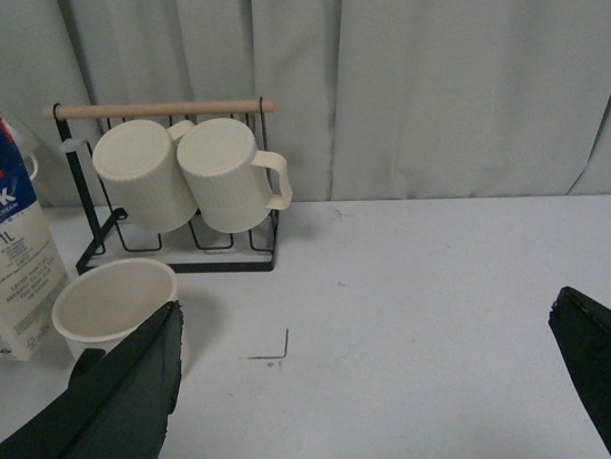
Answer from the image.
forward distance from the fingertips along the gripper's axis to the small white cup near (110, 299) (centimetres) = 23
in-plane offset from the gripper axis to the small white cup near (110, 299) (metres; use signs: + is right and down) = (-0.19, 0.21)
